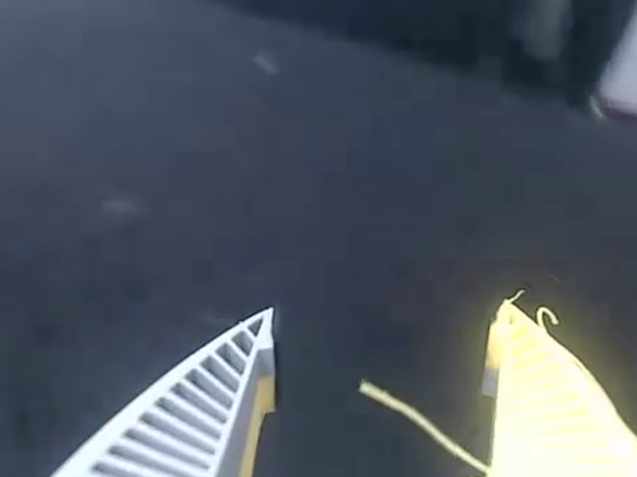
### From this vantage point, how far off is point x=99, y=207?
29.9 cm.

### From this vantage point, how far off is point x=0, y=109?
33.7 cm.

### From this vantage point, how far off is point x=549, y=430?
9.3 cm.

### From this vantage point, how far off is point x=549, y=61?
78.4 cm.

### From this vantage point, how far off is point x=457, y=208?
33.4 cm.

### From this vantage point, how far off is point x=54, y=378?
23.8 cm.

